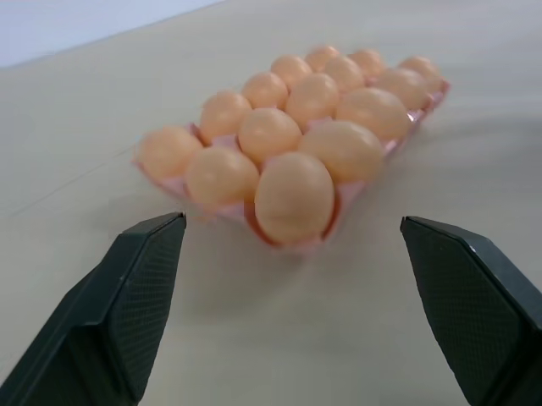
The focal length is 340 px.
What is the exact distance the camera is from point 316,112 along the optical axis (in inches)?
8.13

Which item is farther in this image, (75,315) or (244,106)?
(244,106)

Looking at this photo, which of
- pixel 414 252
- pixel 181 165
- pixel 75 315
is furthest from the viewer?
pixel 181 165

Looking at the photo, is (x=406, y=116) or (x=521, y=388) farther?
(x=406, y=116)

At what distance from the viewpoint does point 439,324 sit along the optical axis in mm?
80

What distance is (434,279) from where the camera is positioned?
0.083 metres

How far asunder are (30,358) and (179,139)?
15.3cm

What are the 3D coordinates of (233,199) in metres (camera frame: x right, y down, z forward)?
(-0.019, -0.003, 0.169)

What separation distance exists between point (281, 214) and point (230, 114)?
0.276ft

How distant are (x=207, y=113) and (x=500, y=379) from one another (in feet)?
0.640

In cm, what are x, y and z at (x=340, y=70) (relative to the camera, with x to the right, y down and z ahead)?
(4.8, -9.4, 23.3)

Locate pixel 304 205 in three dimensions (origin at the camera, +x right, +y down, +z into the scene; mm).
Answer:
(15, 1, 156)

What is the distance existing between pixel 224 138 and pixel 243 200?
0.051m

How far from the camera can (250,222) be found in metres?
0.169

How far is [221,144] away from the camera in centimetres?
19.8

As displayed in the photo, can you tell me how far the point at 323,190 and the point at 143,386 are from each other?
0.367 feet

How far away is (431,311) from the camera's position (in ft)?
0.278

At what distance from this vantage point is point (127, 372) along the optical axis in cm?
6.3

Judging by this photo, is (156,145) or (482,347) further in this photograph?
(156,145)

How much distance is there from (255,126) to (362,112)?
0.062 m

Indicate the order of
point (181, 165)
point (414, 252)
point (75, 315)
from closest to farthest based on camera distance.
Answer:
point (75, 315)
point (414, 252)
point (181, 165)

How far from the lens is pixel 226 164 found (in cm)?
17.1

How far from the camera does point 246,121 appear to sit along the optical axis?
7.51 inches
